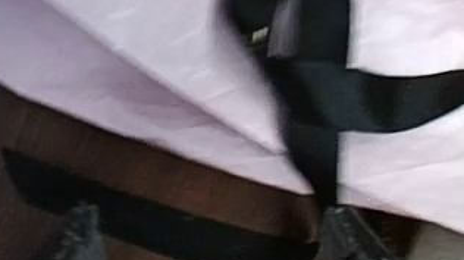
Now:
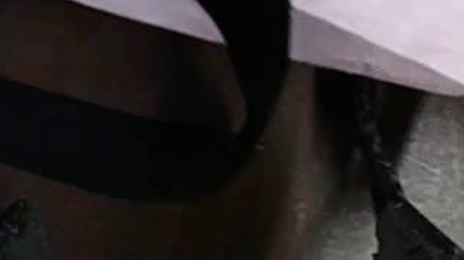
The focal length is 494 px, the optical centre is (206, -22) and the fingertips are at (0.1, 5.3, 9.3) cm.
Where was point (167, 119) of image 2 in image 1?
[272, 233]
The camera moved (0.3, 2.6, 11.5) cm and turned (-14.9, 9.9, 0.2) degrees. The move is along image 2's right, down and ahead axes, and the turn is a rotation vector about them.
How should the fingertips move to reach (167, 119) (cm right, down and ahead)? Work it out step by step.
Same point in image 1: (272, 233)
Lens distortion: too large to triangulate
Depth by eye: about 13.6 cm
Right of the camera = (x - centre x) * depth / focal length = (167 - 206) * 13.6 / 494 = -1.1 cm
Down from the camera = (y - centre y) * depth / focal length = (119 - (-22)) * 13.6 / 494 = 3.9 cm
Offset = (right, down, depth) - fingertips = (-1.1, 3.9, 13.6) - (0.1, 5.3, 9.3) = (-1.2, -1.4, 4.3) cm
Between the fingers? no
